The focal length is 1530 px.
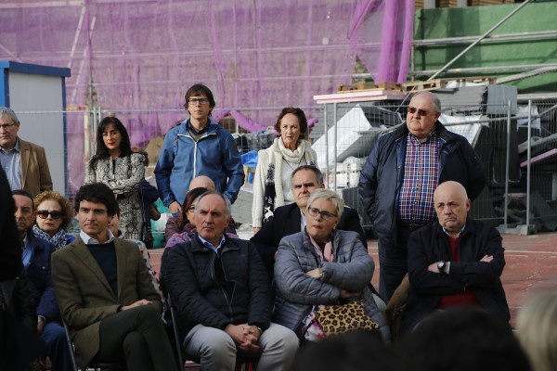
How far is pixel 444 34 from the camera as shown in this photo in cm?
3222

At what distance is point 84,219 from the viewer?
9390 mm

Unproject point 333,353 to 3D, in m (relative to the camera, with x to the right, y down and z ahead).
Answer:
(0.09, 0.28, 2.52)

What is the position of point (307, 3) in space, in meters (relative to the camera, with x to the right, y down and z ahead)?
(0.57, -3.54, 29.61)

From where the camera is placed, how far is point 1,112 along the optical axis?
12.5 meters

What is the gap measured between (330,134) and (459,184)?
41.9 feet

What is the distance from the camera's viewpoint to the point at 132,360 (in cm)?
872

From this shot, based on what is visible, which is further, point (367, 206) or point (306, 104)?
point (306, 104)

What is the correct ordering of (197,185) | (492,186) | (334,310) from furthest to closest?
(492,186), (197,185), (334,310)

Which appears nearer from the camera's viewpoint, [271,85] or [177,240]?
[177,240]

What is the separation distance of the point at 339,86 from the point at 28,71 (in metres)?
8.90

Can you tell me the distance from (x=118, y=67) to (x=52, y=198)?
65.9 ft

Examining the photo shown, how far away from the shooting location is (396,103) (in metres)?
26.9

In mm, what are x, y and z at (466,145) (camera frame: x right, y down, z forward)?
(1313, -282, 10661)

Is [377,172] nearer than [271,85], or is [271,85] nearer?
[377,172]

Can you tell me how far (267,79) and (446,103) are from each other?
4674 mm

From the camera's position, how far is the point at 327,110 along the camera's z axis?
72.1 ft

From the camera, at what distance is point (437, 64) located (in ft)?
105

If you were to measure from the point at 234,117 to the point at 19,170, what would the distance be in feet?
51.6

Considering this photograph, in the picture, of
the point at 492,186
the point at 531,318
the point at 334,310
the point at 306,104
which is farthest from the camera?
the point at 306,104

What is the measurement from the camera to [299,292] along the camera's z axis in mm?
9587

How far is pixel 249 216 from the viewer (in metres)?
22.0

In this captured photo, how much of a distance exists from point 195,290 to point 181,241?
2.43 ft
